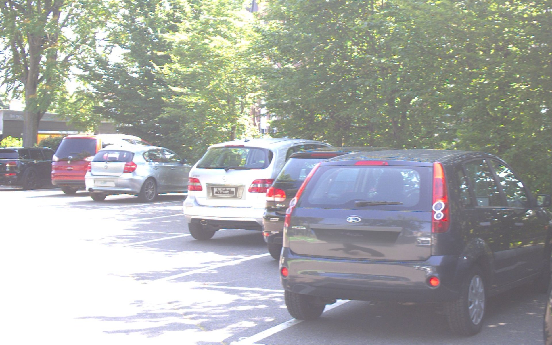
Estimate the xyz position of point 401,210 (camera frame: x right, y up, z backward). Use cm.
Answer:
(99, -32, -762)

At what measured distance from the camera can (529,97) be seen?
1242 cm

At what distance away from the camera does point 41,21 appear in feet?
119

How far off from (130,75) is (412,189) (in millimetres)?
29481

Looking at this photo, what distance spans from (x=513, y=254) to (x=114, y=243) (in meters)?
8.28

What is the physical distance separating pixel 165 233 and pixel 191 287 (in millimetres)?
6221

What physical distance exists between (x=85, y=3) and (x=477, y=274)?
30.4m

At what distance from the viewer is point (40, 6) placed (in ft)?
126

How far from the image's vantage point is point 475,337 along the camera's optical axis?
7658 mm

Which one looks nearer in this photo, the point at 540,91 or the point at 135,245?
the point at 540,91

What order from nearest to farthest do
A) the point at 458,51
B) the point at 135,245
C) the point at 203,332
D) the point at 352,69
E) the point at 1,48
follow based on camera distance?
the point at 203,332, the point at 135,245, the point at 458,51, the point at 352,69, the point at 1,48

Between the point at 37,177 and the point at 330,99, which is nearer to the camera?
the point at 330,99

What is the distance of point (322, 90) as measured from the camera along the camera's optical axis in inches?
711

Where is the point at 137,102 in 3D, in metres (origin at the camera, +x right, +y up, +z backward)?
(-4.79, 2.30, -34.43)

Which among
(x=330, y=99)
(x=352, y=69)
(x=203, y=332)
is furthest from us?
(x=352, y=69)

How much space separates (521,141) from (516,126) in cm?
173

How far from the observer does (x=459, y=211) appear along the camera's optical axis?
24.9ft

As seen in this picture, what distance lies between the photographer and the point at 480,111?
1309 cm

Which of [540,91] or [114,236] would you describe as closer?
[540,91]

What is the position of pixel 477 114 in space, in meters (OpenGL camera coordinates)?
(3.32, 0.88, -16.08)

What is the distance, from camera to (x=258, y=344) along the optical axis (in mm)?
7718

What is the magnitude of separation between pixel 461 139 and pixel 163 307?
6.04 meters

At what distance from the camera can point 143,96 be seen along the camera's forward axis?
1380 inches
